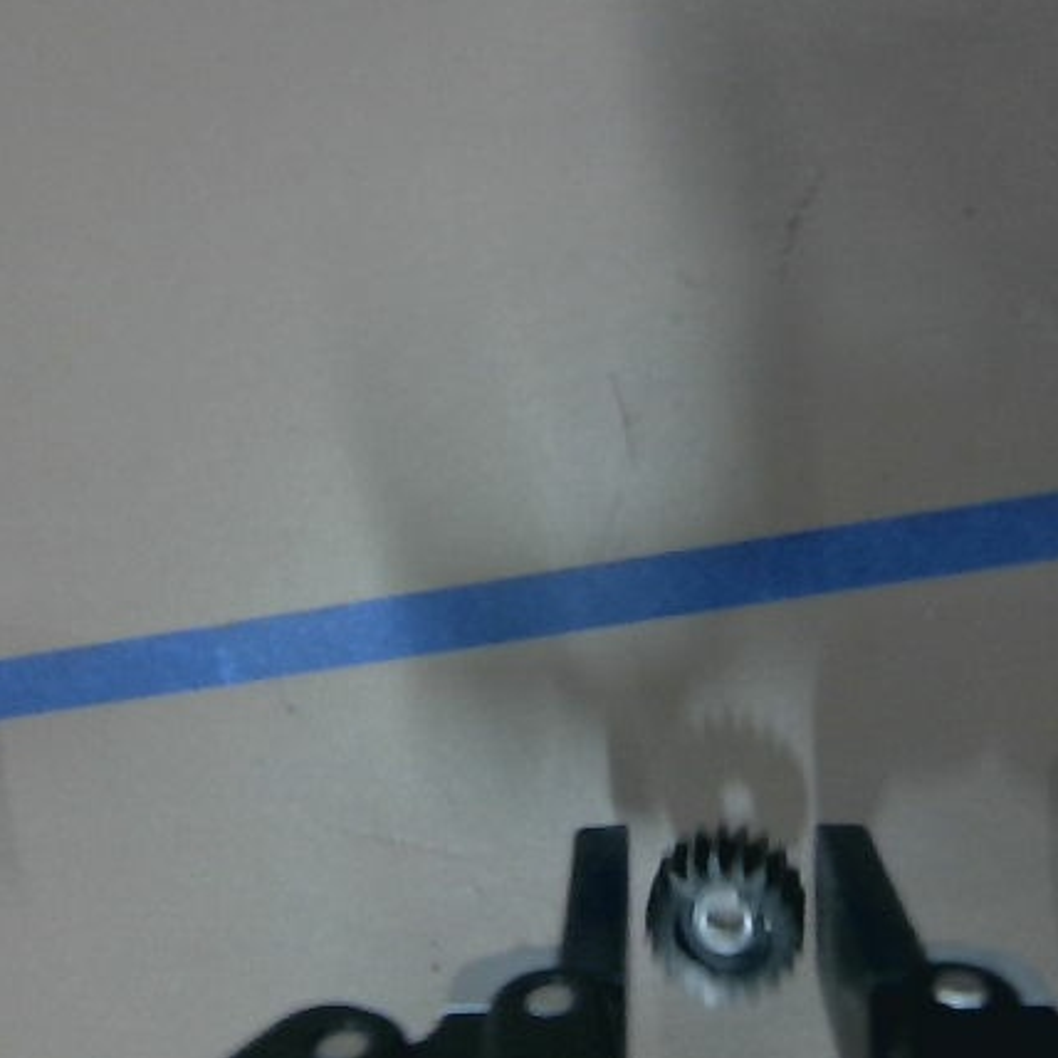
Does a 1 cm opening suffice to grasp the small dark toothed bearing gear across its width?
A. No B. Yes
A. No
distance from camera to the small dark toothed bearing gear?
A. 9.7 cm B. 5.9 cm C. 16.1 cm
C. 16.1 cm
